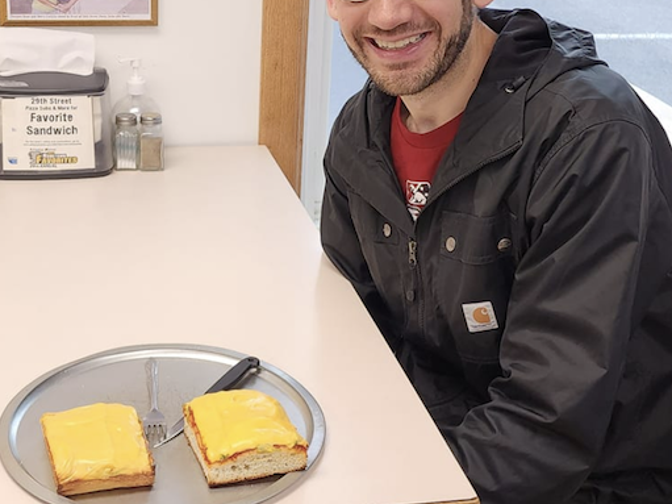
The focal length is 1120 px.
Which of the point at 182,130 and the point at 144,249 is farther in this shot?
the point at 182,130

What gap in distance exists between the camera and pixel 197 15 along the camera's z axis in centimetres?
198

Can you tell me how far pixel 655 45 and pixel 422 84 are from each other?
1.35 m

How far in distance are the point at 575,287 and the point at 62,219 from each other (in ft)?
2.60

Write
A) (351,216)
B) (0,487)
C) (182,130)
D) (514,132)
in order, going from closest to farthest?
(0,487)
(514,132)
(351,216)
(182,130)

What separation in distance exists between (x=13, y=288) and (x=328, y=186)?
490 mm

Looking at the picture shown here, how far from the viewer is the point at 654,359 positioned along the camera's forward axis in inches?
54.4

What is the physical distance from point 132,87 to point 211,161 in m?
0.19

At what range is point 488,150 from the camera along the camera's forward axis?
1364 mm

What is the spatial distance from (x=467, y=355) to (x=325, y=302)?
0.20m

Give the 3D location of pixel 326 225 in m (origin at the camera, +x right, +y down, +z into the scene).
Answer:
(-0.01, -0.04, 1.62)

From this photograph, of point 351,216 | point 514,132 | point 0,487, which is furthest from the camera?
point 351,216

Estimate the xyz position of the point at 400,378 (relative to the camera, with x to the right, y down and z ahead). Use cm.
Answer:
(7, 14, 130)

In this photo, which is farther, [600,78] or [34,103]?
[34,103]

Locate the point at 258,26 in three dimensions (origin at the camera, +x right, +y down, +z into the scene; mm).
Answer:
(-141, -411, 2020)

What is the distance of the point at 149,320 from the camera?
1382 millimetres

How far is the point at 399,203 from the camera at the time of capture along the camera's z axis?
1.47m

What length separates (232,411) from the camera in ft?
3.71

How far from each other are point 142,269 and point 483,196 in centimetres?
48

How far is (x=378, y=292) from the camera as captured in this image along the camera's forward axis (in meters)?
1.64

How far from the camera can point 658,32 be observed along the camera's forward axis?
2590 mm

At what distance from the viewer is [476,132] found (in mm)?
1383

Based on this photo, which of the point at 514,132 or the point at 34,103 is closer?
the point at 514,132
